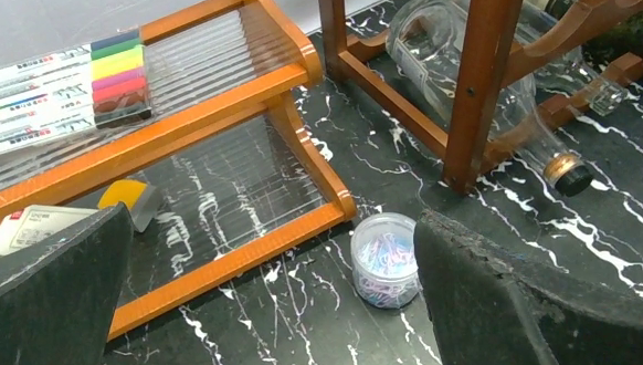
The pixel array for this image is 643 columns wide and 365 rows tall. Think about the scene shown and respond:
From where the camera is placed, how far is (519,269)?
9.9 cm

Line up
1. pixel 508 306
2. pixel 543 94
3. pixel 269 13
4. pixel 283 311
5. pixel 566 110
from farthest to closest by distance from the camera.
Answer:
pixel 543 94 → pixel 566 110 → pixel 283 311 → pixel 269 13 → pixel 508 306

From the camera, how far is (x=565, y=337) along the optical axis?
0.248 ft

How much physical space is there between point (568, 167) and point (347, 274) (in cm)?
19.9

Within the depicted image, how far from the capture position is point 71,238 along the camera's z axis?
0.110 m

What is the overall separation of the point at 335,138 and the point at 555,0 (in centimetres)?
28.3

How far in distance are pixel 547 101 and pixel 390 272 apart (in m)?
0.241

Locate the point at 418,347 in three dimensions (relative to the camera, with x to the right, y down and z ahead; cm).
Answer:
(7.4, 12.7, 38.1)

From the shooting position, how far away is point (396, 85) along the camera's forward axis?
0.560 m

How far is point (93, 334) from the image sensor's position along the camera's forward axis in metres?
0.118

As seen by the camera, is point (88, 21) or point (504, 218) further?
point (88, 21)

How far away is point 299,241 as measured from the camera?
424 millimetres

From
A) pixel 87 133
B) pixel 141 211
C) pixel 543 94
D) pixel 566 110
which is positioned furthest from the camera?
pixel 543 94

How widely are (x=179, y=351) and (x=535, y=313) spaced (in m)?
0.363

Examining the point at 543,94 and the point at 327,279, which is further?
the point at 543,94

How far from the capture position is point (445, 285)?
12.6 cm

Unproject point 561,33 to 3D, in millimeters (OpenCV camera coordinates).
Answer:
(186, -116, 383)

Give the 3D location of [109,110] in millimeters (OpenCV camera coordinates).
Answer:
(-153, -52, 330)

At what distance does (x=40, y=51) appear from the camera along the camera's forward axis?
1.624 ft

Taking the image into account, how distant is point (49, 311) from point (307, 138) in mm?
378

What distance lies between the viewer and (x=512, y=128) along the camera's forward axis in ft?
1.464

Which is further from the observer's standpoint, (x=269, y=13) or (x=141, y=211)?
(x=141, y=211)

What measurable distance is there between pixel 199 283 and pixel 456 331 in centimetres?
31.7
